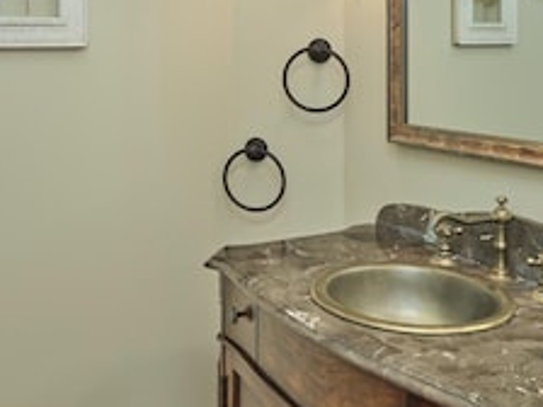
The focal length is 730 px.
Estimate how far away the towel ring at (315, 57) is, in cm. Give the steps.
Opposite edges: (316, 37), (316, 114)
True span ~ 22.0 cm
Span in the image = 114 - 37 = 77 px
Depth = focal length * true span / span in the image = 730 * 22.0 / 77 = 208.6 cm
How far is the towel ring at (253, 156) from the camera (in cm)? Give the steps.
Opposite edges: (255, 136), (254, 213)
True span ~ 21.8 cm
Span in the image = sqrt((255 - 254)**2 + (213 - 136)**2) = 77 px
Depth = focal length * true span / span in the image = 730 * 21.8 / 77 = 206.7 cm
